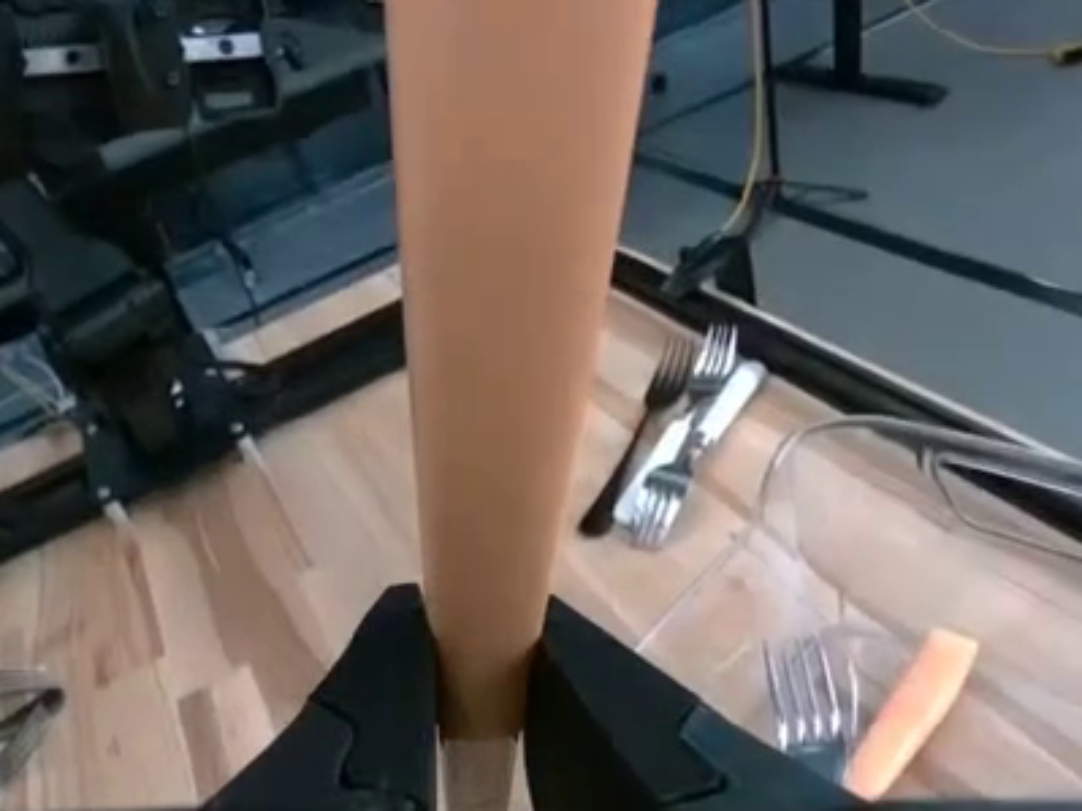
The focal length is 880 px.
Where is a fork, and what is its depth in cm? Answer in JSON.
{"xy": [814, 717], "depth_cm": 35.4}
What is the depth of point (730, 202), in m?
2.623
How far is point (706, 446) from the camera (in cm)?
50.3
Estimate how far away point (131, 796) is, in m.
0.439
